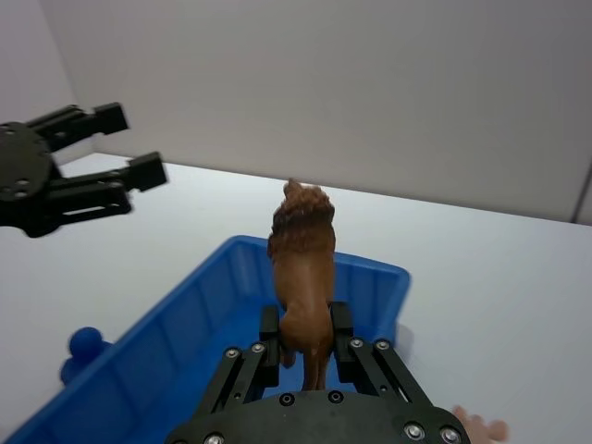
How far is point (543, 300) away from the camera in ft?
1.154

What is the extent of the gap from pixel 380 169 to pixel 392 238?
13.2cm

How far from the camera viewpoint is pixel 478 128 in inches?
18.03

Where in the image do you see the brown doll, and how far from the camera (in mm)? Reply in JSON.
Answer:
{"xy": [302, 251], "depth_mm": 163}

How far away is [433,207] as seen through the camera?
514mm

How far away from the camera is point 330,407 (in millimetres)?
107

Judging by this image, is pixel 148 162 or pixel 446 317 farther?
pixel 446 317

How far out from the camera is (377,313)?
1.063ft

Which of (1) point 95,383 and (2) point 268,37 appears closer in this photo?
(1) point 95,383

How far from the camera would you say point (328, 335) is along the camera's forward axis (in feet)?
0.498

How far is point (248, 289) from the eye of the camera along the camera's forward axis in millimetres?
384

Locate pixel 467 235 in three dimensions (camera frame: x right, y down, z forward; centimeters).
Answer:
(21.5, 1.6, 45.1)

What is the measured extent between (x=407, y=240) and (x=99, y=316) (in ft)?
1.211

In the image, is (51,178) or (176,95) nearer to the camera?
(51,178)

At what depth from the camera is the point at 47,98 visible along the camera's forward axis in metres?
0.744

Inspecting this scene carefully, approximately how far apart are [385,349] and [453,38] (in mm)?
417

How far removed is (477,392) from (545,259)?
0.667 ft

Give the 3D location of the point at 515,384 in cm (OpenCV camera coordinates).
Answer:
(17.3, 12.7, 28.3)
